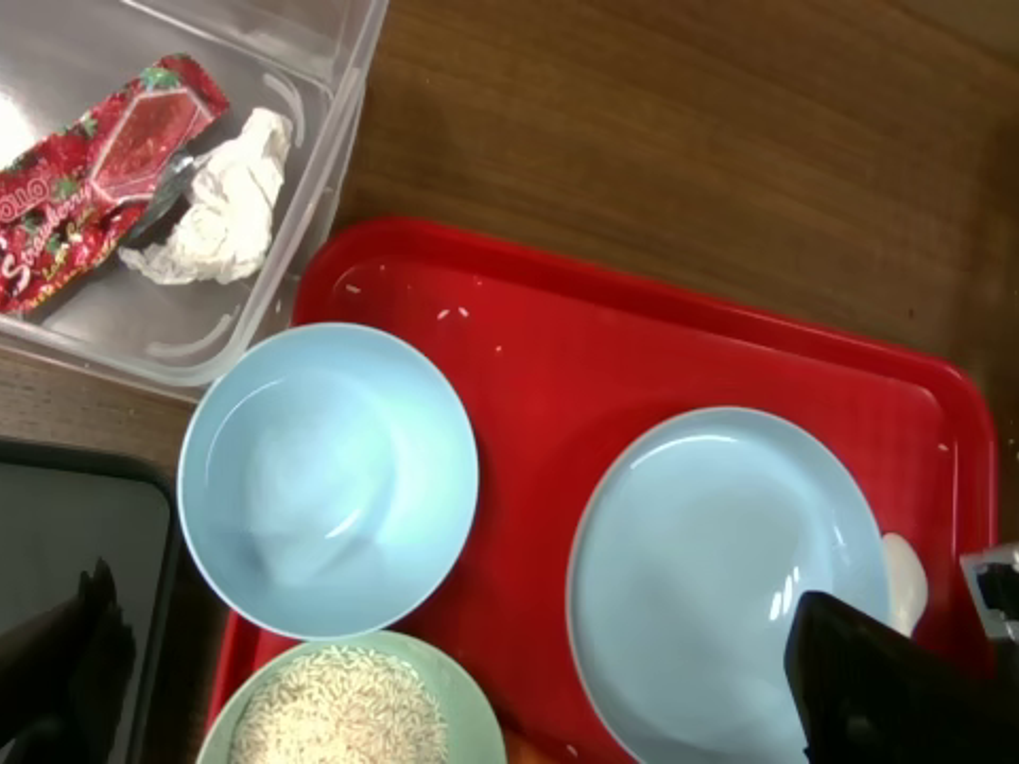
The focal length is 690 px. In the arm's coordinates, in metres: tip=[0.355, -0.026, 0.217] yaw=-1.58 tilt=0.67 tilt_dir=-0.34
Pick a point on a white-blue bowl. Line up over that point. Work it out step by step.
White-blue bowl: at (327, 478)
Going straight down, the gripper lands at: (332, 539)
Gap right in the image ≈ -0.003 m
Gap up in the image ≈ 0.026 m
Image right, in the arm's axes = (cos(yaw), sin(yaw)) = (cos(-1.58), sin(-1.58)) = (-0.009, -1.000)
Image up, in the arm's axes = (-sin(yaw), cos(yaw)) = (1.000, -0.009)
Move = gap right × image right + gap up × image up = -0.003 × (-0.009, -1.000) + 0.026 × (1.000, -0.009) = (0.026, 0.003) m
Target = tip + move = (0.355, -0.026) + (0.026, 0.003) = (0.381, -0.023) m
Length of the move = √(0.026² + 0.003²) = 0.026 m
Lined up before moving (within 0.02 m)? 0.026 ≥ 0.02, so no
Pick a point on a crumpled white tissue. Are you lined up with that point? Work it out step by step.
Crumpled white tissue: at (215, 202)
Going straight down, the gripper lands at: (332, 539)
Gap right in the image ≈ -0.056 m
Gap up in the image ≈ 0.140 m
Image right, in the arm's axes = (cos(yaw), sin(yaw)) = (cos(-1.58), sin(-1.58)) = (-0.009, -1.000)
Image up, in the arm's axes = (-sin(yaw), cos(yaw)) = (1.000, -0.009)
Move = gap right × image right + gap up × image up = -0.056 × (-0.009, -1.000) + 0.140 × (1.000, -0.009) = (0.141, 0.055) m
Target = tip + move = (0.355, -0.026) + (0.141, 0.055) = (0.496, 0.029) m
Length of the move = √(0.141² + 0.055²) = 0.151 m
Lined up (within 0.02 m)? 0.151 ≥ 0.02, so no
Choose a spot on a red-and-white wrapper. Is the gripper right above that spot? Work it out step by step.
Red-and-white wrapper: at (79, 179)
Going straight down, the gripper lands at: (332, 539)
Gap right in the image ≈ -0.113 m
Gap up in the image ≈ 0.150 m
Image right, in the arm's axes = (cos(yaw), sin(yaw)) = (cos(-1.58), sin(-1.58)) = (-0.009, -1.000)
Image up, in the arm's axes = (-sin(yaw), cos(yaw)) = (1.000, -0.009)
Move = gap right × image right + gap up × image up = -0.113 × (-0.009, -1.000) + 0.150 × (1.000, -0.009) = (0.151, 0.112) m
Target = tip + move = (0.355, -0.026) + (0.151, 0.112) = (0.506, 0.086) m
Length of the move = √(0.151² + 0.112²) = 0.188 m
Lined up (within 0.02 m)? 0.188 ≥ 0.02, so no
